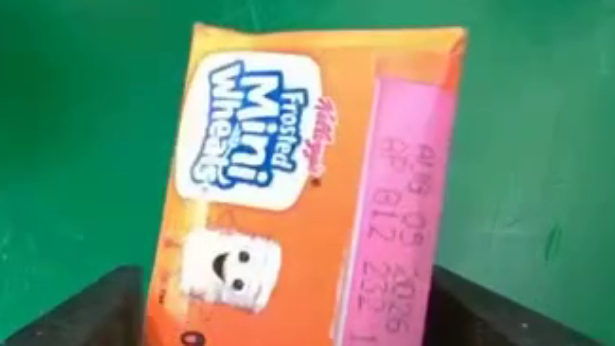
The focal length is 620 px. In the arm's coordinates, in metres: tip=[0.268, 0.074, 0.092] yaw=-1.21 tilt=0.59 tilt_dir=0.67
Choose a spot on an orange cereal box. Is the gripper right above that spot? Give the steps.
Orange cereal box: at (288, 290)
Going straight down, the gripper lands at: (281, 292)
Offset right in the picture: about 0.003 m
Offset up in the picture: about 0.000 m
Picture right, in the arm's axes = (cos(yaw), sin(yaw)) = (cos(-1.21), sin(-1.21)) = (0.353, -0.936)
Picture up, in the arm's axes = (-sin(yaw), cos(yaw)) = (0.936, 0.353)
Move = offset right * picture right + offset up * picture up = 0.003 * (0.353, -0.936) + 0.000 * (0.936, 0.353) = (0.001, -0.003) m
Goal = tip + move = (0.268, 0.074) + (0.001, -0.003) = (0.269, 0.071) m
Distance to move = sqrt(0.001^2 + (-0.003)^2) = 0.003 m
Lined up (within 0.02 m)? 0.003 < 0.02, so yes
